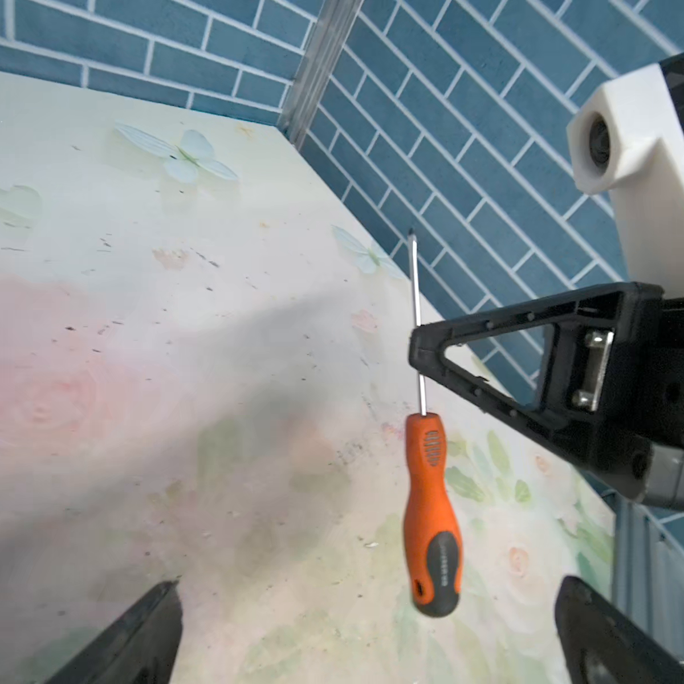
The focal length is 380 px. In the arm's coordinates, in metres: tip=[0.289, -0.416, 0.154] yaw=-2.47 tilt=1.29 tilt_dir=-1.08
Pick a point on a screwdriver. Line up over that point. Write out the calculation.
Screwdriver: pixel (431, 537)
Where the gripper would land: (200, 676)
Offset right in the image: about 0.053 m
Offset up in the image: about 0.033 m
Image right, in the arm's axes = (cos(yaw), sin(yaw)) = (cos(-2.47), sin(-2.47)) = (-0.783, -0.622)
Image up, in the arm's axes = (-sin(yaw), cos(yaw)) = (0.622, -0.783)
Move = offset right * image right + offset up * image up = 0.053 * (-0.783, -0.622) + 0.033 * (0.622, -0.783) = (-0.021, -0.059) m
Target = tip + move = (0.289, -0.416) + (-0.021, -0.059) = (0.268, -0.475) m
Length of the move = sqrt((-0.021)^2 + (-0.059)^2) = 0.063 m
Lined up already (within 0.02 m)? 0.063 >= 0.02, so no
